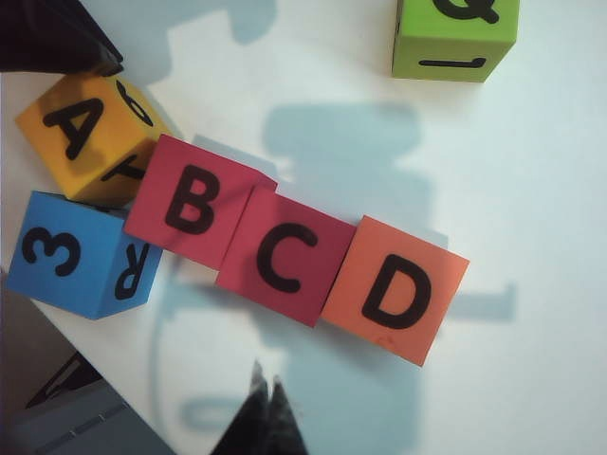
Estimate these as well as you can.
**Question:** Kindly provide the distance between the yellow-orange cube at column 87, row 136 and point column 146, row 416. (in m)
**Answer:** 0.161

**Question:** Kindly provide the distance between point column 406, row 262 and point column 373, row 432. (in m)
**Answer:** 0.110

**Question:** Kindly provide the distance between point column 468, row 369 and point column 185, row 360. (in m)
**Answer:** 0.158

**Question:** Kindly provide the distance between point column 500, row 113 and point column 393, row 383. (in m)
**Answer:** 0.158

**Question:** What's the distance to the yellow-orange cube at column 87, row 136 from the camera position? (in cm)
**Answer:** 20.6

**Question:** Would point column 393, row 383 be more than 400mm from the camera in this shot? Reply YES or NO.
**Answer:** NO

